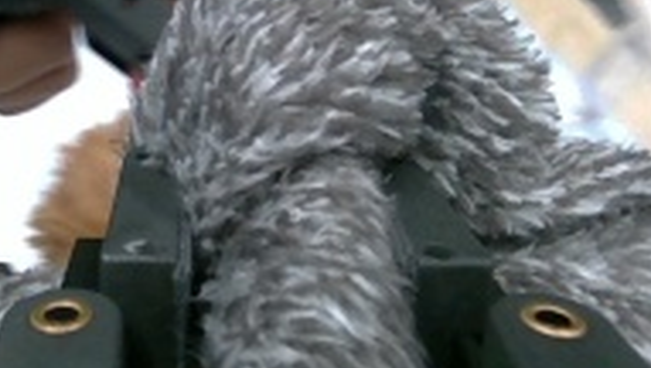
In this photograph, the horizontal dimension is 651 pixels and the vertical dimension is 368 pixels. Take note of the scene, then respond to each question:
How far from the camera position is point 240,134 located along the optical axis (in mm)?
82

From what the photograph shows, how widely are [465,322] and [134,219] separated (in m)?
0.04

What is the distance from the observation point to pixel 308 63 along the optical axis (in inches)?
3.35

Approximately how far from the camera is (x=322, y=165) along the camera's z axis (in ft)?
0.27

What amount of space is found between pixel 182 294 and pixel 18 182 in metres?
0.36

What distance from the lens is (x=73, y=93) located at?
1.460 ft

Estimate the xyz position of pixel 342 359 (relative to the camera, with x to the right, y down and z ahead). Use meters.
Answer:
(0.001, 0.015, 0.068)

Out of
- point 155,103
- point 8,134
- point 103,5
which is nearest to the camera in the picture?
point 155,103

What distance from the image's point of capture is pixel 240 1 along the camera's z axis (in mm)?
89

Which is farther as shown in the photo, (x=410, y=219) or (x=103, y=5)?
(x=103, y=5)

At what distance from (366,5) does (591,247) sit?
0.04 meters

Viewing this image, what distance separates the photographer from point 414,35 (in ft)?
0.29

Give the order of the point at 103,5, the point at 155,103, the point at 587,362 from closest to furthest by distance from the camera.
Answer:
the point at 587,362, the point at 155,103, the point at 103,5

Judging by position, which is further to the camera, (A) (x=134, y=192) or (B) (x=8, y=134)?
(B) (x=8, y=134)

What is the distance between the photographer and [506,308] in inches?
2.94

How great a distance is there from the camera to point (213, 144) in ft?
0.27

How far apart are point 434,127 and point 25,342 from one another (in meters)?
0.06

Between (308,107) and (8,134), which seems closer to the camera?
(308,107)

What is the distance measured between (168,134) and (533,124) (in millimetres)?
47

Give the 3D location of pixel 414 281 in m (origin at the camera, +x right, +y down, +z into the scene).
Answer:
(0.008, 0.009, 0.076)

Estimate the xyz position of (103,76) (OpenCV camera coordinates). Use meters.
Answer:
(-0.143, -0.069, 0.459)

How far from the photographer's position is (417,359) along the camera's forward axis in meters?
0.07
